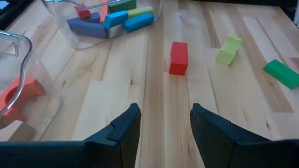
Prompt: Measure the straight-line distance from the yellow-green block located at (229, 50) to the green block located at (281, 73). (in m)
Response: The distance is about 0.105 m.

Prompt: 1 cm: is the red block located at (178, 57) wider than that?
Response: yes

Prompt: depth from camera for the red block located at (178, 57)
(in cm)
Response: It's about 27.4 cm away.

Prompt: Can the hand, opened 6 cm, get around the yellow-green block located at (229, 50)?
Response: yes

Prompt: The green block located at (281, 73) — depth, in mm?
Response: I'd say 285 mm.

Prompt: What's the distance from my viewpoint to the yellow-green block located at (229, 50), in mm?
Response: It's about 300 mm away.

